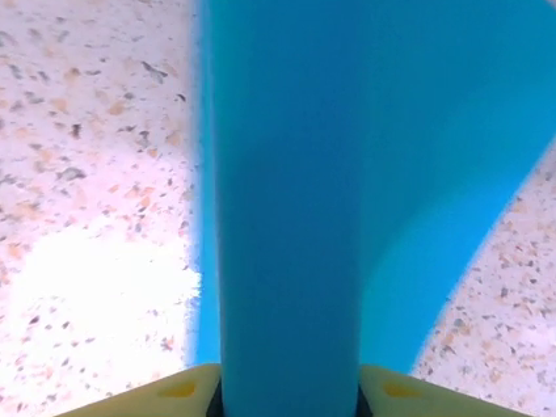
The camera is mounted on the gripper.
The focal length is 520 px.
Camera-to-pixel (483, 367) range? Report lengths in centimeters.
16.0 cm.
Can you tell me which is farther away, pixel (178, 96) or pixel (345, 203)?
The farther one is pixel (178, 96).
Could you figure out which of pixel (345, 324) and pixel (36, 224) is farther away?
Pixel (36, 224) is further.
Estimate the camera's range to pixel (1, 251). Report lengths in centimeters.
Estimated at 14.5 cm.
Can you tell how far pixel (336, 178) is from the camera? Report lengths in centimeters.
6.2 cm from the camera.
